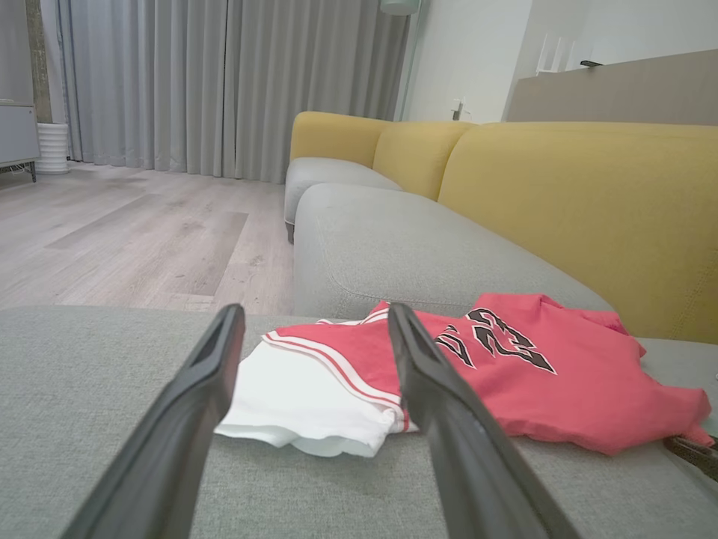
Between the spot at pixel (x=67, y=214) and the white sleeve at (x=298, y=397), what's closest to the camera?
the white sleeve at (x=298, y=397)
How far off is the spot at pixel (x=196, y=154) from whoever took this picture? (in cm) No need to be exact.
329 cm
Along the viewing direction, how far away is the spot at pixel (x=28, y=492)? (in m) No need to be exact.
0.16 m
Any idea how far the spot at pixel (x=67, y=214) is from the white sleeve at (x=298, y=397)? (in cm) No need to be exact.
206 cm
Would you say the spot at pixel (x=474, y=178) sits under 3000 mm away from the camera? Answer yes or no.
yes
